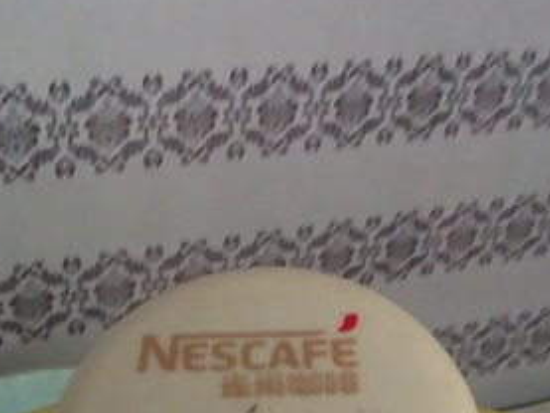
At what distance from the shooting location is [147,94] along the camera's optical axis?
0.516 m

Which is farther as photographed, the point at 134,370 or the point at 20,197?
the point at 20,197

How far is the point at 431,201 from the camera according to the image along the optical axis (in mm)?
648

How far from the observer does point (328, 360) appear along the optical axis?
0.066 m

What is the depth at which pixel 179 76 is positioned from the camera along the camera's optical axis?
0.518 meters

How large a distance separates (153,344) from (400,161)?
0.561 metres

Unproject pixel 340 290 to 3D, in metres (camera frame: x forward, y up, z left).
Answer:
(0.072, -0.008, -0.006)

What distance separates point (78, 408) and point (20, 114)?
0.460 m

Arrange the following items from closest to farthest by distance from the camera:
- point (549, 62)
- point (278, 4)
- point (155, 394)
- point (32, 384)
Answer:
point (155, 394) → point (32, 384) → point (278, 4) → point (549, 62)

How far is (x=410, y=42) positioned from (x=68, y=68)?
243 millimetres

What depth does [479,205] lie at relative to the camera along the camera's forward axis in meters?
0.669

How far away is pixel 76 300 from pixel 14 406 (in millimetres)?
210

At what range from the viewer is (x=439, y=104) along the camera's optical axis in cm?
60.1

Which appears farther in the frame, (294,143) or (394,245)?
(394,245)

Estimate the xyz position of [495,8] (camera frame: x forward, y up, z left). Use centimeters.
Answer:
(57.5, 14.8, -16.5)

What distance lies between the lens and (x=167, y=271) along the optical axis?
593 mm

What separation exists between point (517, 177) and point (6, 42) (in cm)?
42.6

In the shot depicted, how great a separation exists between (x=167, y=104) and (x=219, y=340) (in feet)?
1.540

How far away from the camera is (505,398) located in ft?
2.659

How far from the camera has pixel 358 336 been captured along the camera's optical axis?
0.068 metres

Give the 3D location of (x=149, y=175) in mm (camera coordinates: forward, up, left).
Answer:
(547, 22, 87)

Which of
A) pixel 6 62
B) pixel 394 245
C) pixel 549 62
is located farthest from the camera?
pixel 394 245

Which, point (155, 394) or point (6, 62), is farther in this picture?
point (6, 62)
